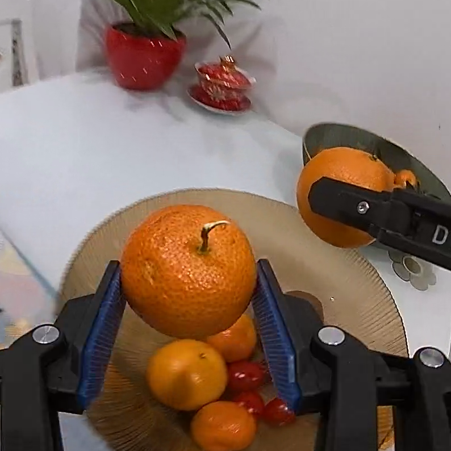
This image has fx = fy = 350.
From where the picture was taken, the red round fruit at (276, 412) is about 8 inches away.
From where the picture was taken, the orange fruit at (187, 266) is about 4 inches away.
From where the picture was taken, the small orange at (235, 343) is about 10 inches away.
The segment joining the red round fruit at (276, 412) and the orange fruit at (187, 266) has a length of 8 inches.
